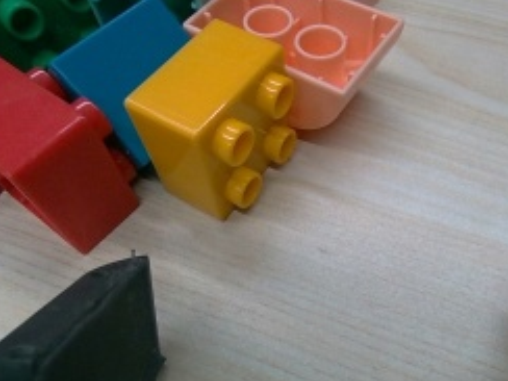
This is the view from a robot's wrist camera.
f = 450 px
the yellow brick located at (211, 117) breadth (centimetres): 4.0
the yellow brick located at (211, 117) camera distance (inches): 3.5
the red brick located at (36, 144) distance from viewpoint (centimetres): 8.7
